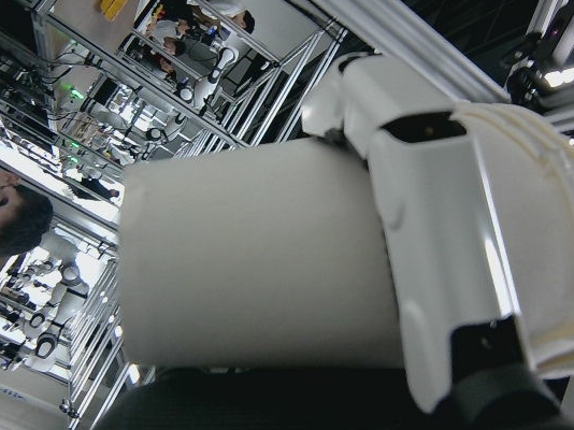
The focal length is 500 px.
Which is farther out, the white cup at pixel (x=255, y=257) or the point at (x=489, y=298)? The white cup at pixel (x=255, y=257).
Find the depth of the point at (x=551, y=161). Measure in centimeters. About 10 cm.
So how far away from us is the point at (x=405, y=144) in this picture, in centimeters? About 8 cm.
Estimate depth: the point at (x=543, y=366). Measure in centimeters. About 10 cm.
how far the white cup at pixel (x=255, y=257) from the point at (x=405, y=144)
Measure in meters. About 0.04 m.
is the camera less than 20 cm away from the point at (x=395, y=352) Yes.
